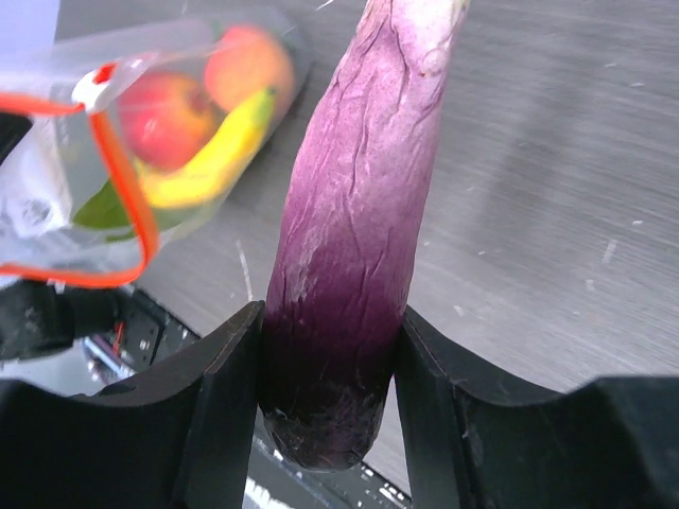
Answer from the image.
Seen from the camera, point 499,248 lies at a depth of thirty-two centimetres.
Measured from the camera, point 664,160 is twenty-seven centimetres away.
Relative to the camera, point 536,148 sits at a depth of thirty centimetres.
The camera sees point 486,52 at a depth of thirty-one centimetres.
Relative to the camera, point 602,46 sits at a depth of twenty-eight centimetres.
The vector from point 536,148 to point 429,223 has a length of ten centimetres.
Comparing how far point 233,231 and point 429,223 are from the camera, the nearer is point 429,223.
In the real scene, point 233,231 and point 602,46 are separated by thirty-five centimetres, point to point.
